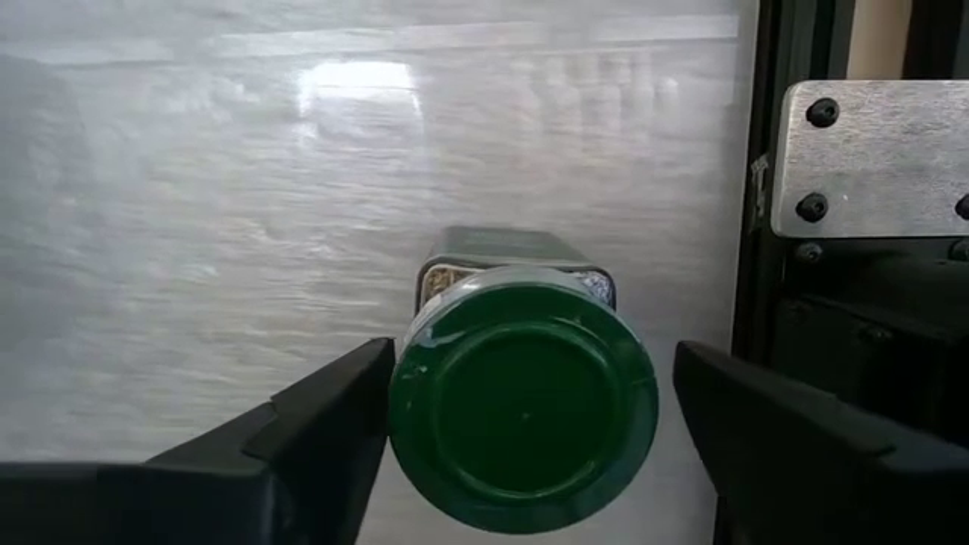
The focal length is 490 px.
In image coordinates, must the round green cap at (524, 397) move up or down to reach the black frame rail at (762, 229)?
Up
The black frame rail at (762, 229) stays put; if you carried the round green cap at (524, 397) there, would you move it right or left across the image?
Right
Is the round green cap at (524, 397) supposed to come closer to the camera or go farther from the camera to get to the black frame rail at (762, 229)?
Farther
